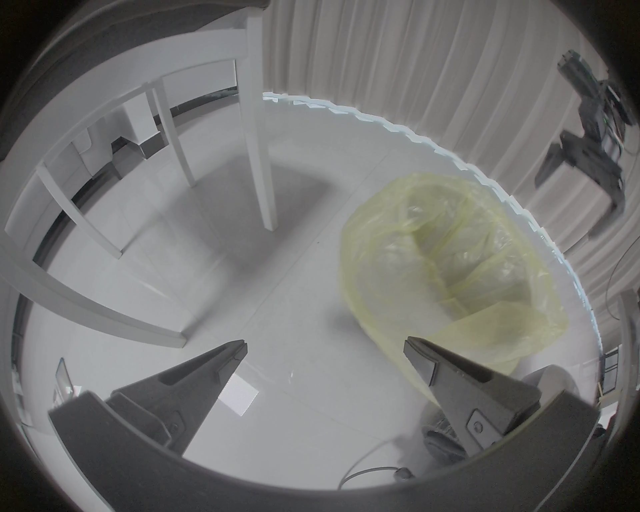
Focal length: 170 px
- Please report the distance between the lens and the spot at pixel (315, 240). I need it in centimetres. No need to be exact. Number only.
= 42
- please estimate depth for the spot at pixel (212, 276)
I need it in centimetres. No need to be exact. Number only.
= 34
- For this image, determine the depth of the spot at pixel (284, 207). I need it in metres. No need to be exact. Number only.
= 0.47
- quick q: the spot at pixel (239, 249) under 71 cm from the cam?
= Yes
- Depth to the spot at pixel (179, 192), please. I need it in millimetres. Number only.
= 468
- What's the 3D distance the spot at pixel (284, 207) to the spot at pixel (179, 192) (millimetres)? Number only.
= 390
